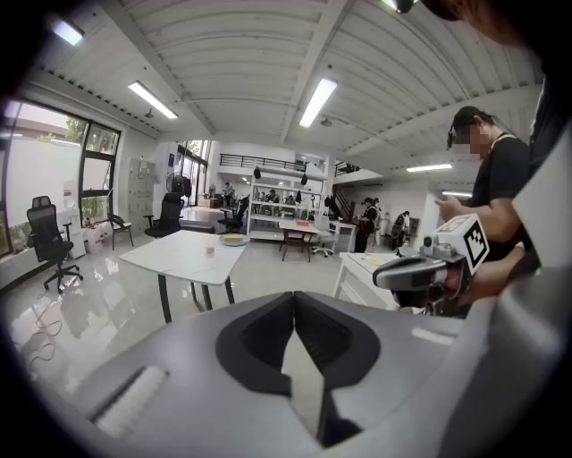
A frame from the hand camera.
[request] I want to know how far the container located at column 210, row 250 is from the camera.
[reply] approx. 2.4 feet
[request] I want to know how far the spot at column 407, row 204 is from the camera.
[reply] approx. 13.7 feet
[request] I want to know how far the spot at column 390, row 242 is from the camera.
[reply] approx. 15.4 feet
[request] I want to know how far the spot at column 392, row 206 is from the camera.
[reply] approx. 15.8 feet
[request] I want to know how far the spot at column 268, row 240 is from the camera.
[reply] approx. 11.9 feet
